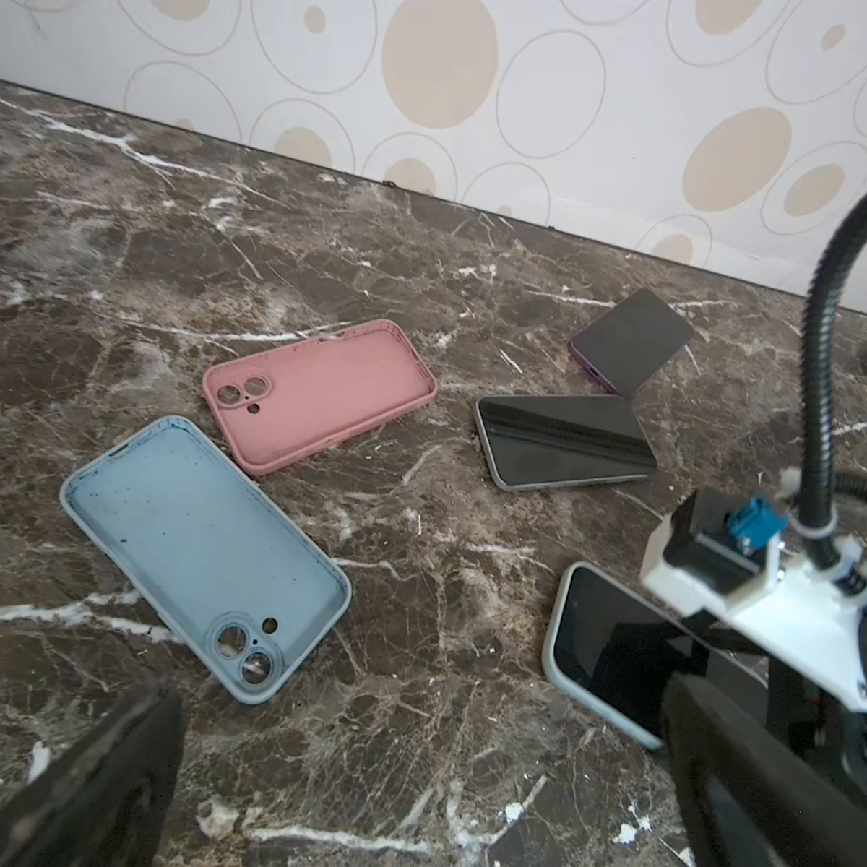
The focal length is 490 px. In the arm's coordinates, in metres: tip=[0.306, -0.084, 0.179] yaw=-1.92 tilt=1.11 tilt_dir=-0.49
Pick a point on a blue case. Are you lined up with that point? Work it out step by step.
Blue case: at (206, 546)
Spot straight below the gripper: (319, 770)
Offset right in the picture ≈ -0.071 m
Offset up in the picture ≈ 0.095 m
Picture right, in the arm's axes = (cos(yaw), sin(yaw)) = (cos(-1.92), sin(-1.92)) = (-0.342, -0.940)
Picture up, in the arm's axes = (-sin(yaw), cos(yaw)) = (0.940, -0.342)
Move = offset right × picture right + offset up × picture up = -0.071 × (-0.342, -0.940) + 0.095 × (0.940, -0.342) = (0.114, 0.034) m
Goal = tip + move = (0.306, -0.084) + (0.114, 0.034) = (0.420, -0.050) m
Distance to move = √(0.114² + 0.034²) = 0.119 m
Lined up (within 0.02 m)? 0.119 ≥ 0.02, so no
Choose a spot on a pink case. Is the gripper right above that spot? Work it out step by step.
Pink case: at (346, 381)
Spot straight below the gripper: (319, 770)
Offset right in the picture ≈ -0.006 m, after correcting for the viewing angle (in raw pixels, the point is right of the landing spot)
Offset up in the picture ≈ 0.216 m
Picture right, in the arm's axes = (cos(yaw), sin(yaw)) = (cos(-1.92), sin(-1.92)) = (-0.342, -0.940)
Picture up, in the arm's axes = (-sin(yaw), cos(yaw)) = (0.940, -0.342)
Move = offset right × picture right + offset up × picture up = -0.006 × (-0.342, -0.940) + 0.216 × (0.940, -0.342) = (0.205, -0.068) m
Goal = tip + move = (0.306, -0.084) + (0.205, -0.068) = (0.511, -0.152) m
Distance to move = √(0.205² + (-0.068)²) = 0.216 m
Lined up (within 0.02 m)? 0.216 ≥ 0.02, so no
